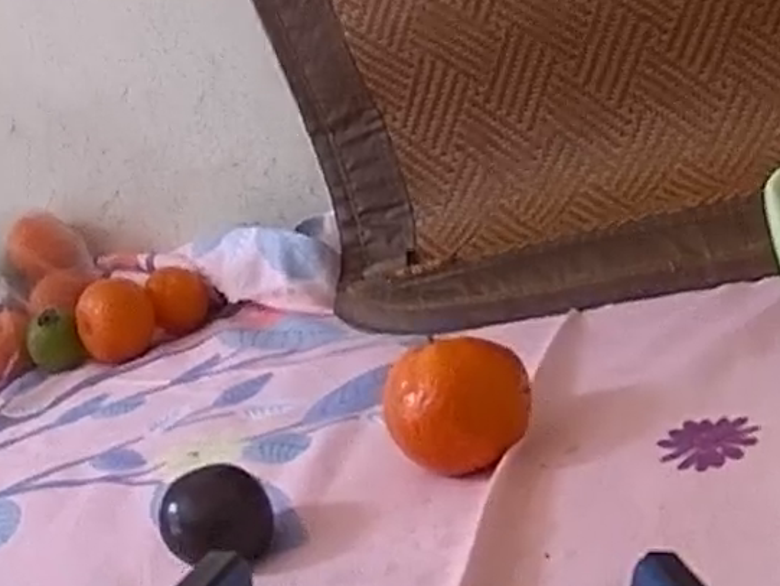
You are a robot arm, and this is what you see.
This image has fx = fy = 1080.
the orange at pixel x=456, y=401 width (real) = 3.8 centimetres
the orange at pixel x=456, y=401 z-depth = 27.0 centimetres
